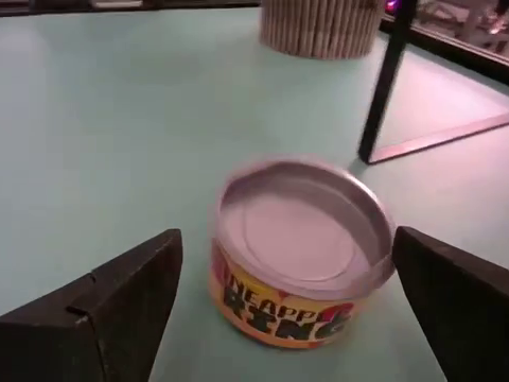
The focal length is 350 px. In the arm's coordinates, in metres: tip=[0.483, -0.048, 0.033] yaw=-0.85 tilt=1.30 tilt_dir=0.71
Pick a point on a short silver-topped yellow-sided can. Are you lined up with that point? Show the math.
Short silver-topped yellow-sided can: pixel (300, 249)
Spot straight below the gripper: (296, 260)
Offset right in the picture ≈ 0.002 m
Offset up in the picture ≈ 0.005 m
Picture right, in the arm's axes = (cos(yaw), sin(yaw)) = (cos(-0.85), sin(-0.85)) = (0.660, -0.751)
Picture up, in the arm's axes = (-sin(yaw), cos(yaw)) = (0.751, 0.660)
Move = offset right × picture right + offset up × picture up = 0.002 × (0.660, -0.751) + 0.005 × (0.751, 0.660) = (0.005, 0.002) m
Target = tip + move = (0.483, -0.048) + (0.005, 0.002) = (0.488, -0.046) m
Distance to move = √(0.005² + 0.002²) = 0.005 m
Lined up (within 0.02 m)? 0.005 < 0.02, so yes
